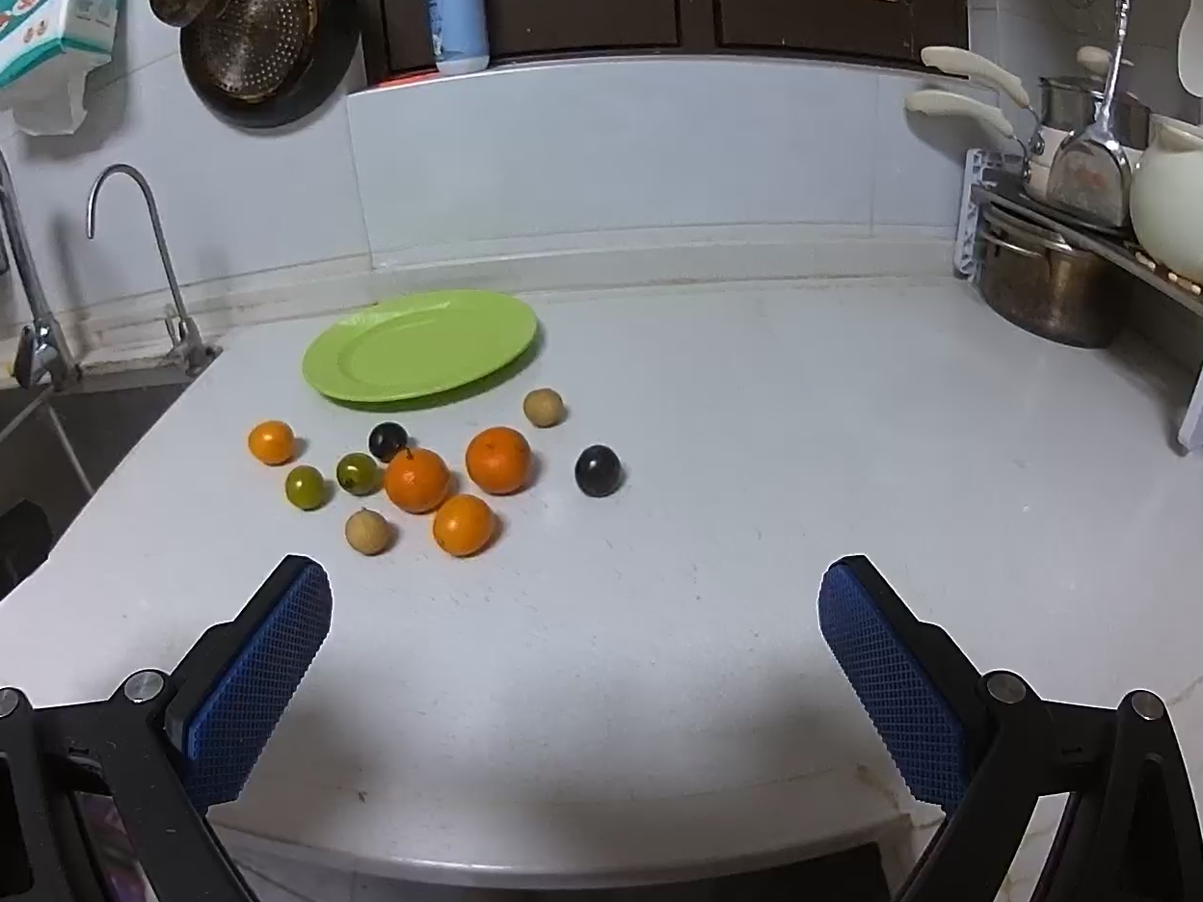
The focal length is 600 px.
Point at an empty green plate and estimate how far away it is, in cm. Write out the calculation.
Position in the image: (420, 347)
Edge pixels: (302, 375), (538, 319)
Apparent size = √((538 - 302)² + (375 - 319)²) = 243 px
True size ≈ 22.0 cm
Depth = focal length · true size / apparent size = 600 · 22.0 / 243 = 54.3 cm
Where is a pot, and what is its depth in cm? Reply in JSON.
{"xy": [1049, 289], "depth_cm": 46.1}
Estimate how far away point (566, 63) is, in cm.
55.1
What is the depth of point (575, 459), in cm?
38.8
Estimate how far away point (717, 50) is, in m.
0.591
